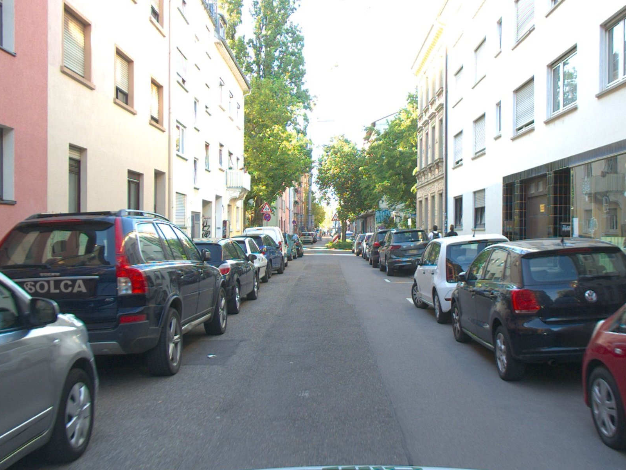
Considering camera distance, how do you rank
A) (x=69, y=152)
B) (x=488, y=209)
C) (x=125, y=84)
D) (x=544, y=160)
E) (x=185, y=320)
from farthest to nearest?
(x=488, y=209), (x=125, y=84), (x=544, y=160), (x=69, y=152), (x=185, y=320)

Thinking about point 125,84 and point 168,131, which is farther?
point 168,131

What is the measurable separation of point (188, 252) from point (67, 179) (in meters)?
8.06

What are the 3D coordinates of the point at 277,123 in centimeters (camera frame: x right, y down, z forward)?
(-314, -947, 5645)

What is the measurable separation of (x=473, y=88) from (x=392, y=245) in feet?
24.3

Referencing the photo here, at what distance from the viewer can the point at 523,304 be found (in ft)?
21.4

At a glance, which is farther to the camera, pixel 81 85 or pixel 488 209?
pixel 488 209

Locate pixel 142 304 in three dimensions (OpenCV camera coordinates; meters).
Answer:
(-1.67, 0.66, 6.29)

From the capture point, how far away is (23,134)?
41.6 ft

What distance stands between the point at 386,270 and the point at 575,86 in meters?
11.9

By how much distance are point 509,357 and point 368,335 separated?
3000 millimetres

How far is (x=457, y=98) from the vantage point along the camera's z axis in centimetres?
2908

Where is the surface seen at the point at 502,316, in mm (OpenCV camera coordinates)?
(2159, 886, 7109)

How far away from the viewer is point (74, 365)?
425 cm

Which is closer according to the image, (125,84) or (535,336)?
(535,336)

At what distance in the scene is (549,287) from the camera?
20.9 feet

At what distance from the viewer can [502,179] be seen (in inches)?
833

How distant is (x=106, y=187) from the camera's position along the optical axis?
17.4 metres

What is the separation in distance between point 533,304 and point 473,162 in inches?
776

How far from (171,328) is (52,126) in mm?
9038

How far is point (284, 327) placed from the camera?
10195mm

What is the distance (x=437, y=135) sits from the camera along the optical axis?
1330 inches

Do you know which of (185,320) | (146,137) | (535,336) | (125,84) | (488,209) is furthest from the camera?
(488,209)
